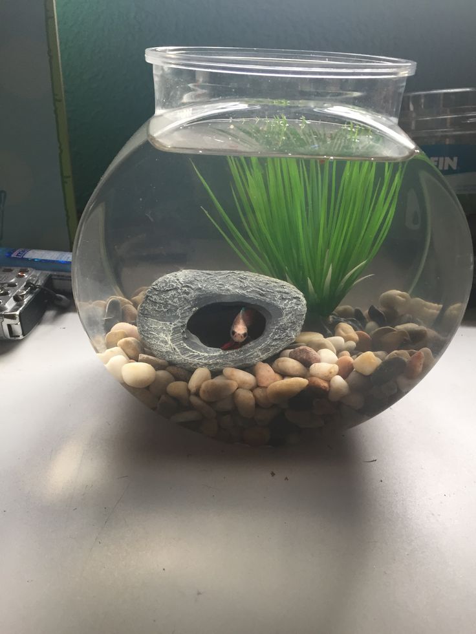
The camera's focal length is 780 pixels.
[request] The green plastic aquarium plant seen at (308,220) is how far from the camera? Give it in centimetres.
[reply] 49.0
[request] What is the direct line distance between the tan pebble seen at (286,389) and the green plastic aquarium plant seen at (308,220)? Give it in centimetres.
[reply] 10.9
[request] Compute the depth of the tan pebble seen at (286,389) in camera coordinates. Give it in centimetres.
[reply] 45.7
